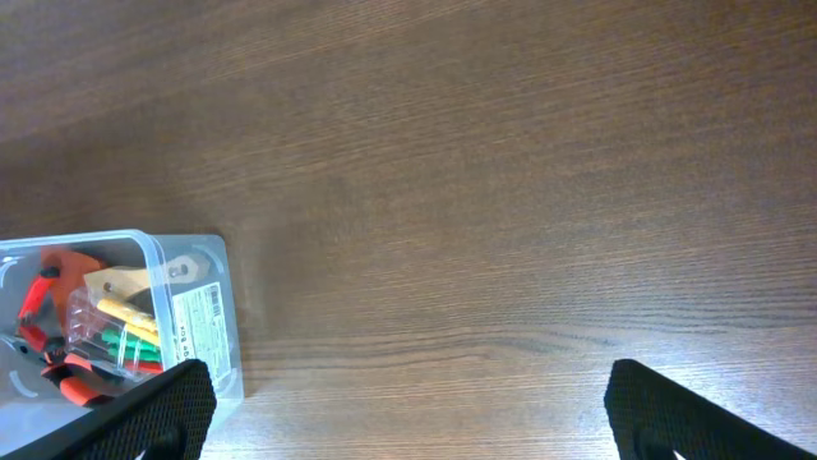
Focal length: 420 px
- how far from the container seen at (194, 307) are the gripper tips right now
Reply in plain English.
- Roughly 27.8 centimeters.
